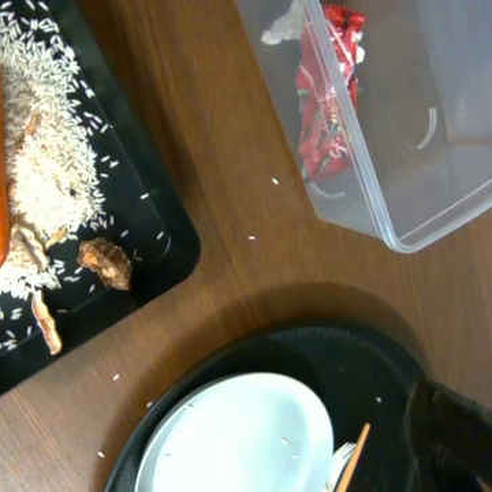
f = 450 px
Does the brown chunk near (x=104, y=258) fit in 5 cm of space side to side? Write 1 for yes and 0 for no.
1
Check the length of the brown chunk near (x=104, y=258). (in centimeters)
4.3
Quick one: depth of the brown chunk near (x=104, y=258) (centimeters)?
30.7
